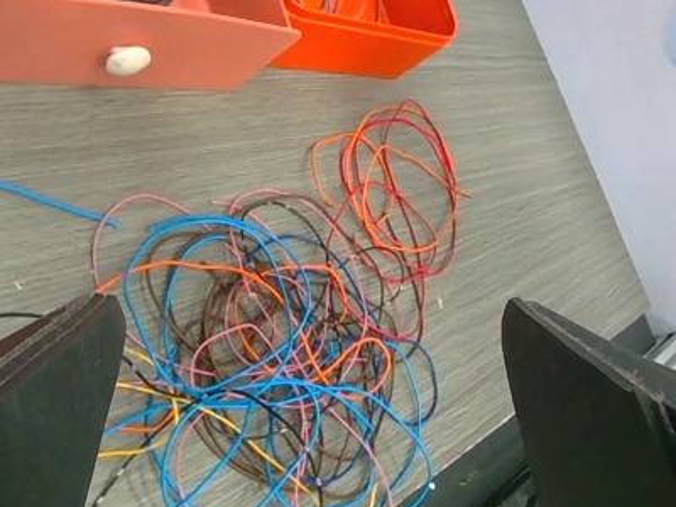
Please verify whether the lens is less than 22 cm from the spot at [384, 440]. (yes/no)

No

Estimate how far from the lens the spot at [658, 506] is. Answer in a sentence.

The picture puts the spot at [658, 506] at a depth of 8.3 cm.

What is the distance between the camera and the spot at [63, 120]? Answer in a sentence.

The camera's distance to the spot at [63, 120] comes out to 31.6 cm.

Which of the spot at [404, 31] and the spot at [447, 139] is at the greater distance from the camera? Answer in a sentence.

Comparing the spot at [404, 31] with the spot at [447, 139], the object at greater depth is the spot at [447, 139].

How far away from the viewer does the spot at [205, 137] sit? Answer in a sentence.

Relative to the camera, the spot at [205, 137] sits at a depth of 37.3 cm.

